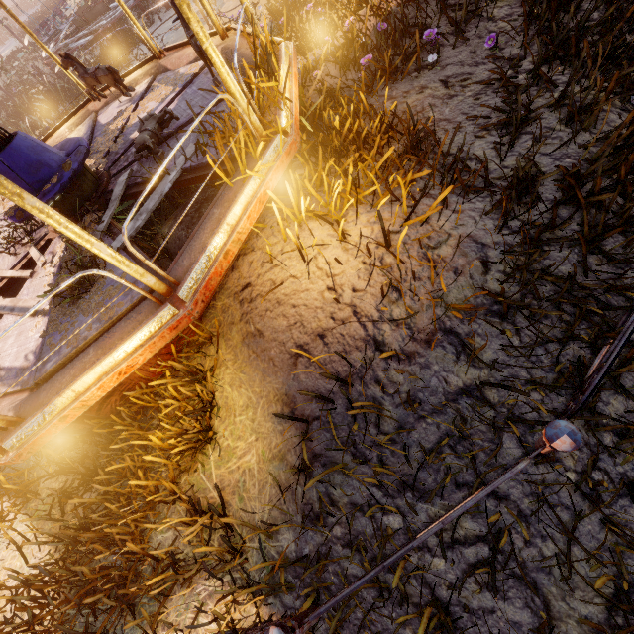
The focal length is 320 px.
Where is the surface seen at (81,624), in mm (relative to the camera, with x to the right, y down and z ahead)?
(-2234, 2920, 3010)

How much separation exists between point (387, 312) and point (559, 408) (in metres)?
1.40

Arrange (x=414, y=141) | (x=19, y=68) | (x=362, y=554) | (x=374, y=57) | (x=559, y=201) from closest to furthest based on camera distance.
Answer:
(x=362, y=554)
(x=559, y=201)
(x=414, y=141)
(x=374, y=57)
(x=19, y=68)

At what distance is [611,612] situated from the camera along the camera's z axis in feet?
6.35

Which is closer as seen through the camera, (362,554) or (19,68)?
(362,554)

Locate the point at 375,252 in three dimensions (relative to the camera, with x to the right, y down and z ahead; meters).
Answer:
(0.52, -0.57, 2.80)

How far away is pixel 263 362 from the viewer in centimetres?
298

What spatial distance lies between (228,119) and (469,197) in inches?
114

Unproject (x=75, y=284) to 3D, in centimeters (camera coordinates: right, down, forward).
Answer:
(-283, -38, 372)

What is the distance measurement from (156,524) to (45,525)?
1.86 metres

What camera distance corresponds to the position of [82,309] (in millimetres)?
3539

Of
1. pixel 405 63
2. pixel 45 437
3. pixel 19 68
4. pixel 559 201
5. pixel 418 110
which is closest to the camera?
pixel 559 201

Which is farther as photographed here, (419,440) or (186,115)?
(186,115)

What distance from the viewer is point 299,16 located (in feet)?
23.7

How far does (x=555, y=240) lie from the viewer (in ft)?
7.75

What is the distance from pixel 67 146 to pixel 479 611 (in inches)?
281

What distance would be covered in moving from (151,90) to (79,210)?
3.02 metres

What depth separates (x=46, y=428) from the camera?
2779 mm

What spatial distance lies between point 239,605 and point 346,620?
2.60ft

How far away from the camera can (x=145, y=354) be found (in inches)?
110

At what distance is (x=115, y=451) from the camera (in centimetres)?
390

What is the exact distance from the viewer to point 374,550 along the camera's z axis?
84.8 inches

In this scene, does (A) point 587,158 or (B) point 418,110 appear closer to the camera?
(A) point 587,158
